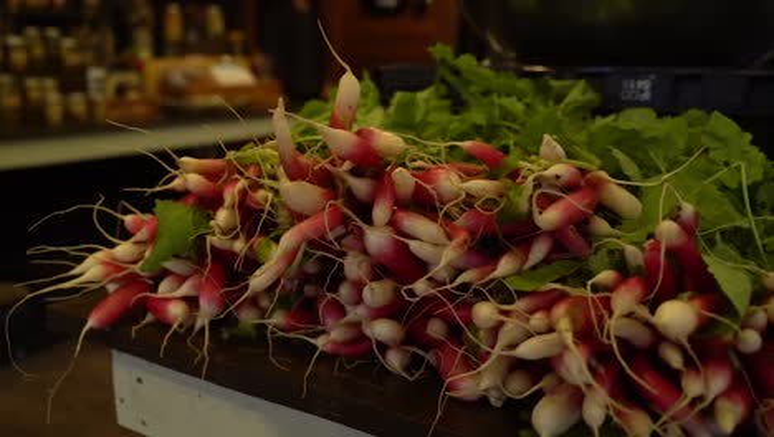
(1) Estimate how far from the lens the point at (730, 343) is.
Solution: Around 105.0 cm
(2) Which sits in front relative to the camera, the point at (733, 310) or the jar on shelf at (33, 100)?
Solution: The point at (733, 310)
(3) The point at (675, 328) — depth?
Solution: Around 103.7 cm
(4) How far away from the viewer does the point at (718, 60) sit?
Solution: Around 151.7 cm
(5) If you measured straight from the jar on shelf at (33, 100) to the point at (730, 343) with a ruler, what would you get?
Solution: Around 214.6 cm
